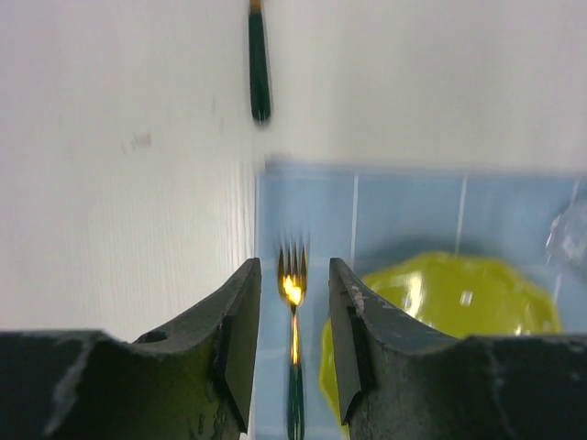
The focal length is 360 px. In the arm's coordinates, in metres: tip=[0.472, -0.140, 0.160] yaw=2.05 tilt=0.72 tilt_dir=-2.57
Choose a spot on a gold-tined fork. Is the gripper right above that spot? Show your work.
Gold-tined fork: at (293, 297)
Going straight down, the gripper lands at: (308, 214)
Gap right in the picture ≈ -0.012 m
Gap up in the picture ≈ -0.070 m
Picture right, in the arm's axes = (cos(yaw), sin(yaw)) = (cos(2.05), sin(2.05)) = (-0.461, 0.887)
Picture up, in the arm's axes = (-sin(yaw), cos(yaw)) = (-0.887, -0.461)
Move = gap right × picture right + gap up × picture up = -0.012 × (-0.461, 0.887) + (-0.070) × (-0.887, -0.461) = (0.068, 0.022) m
Goal = tip + move = (0.472, -0.140) + (0.068, 0.022) = (0.540, -0.118) m
Distance to move = √(0.068² + 0.022²) = 0.071 m
Lined up (within 0.02 m)? 0.071 ≥ 0.02, so no
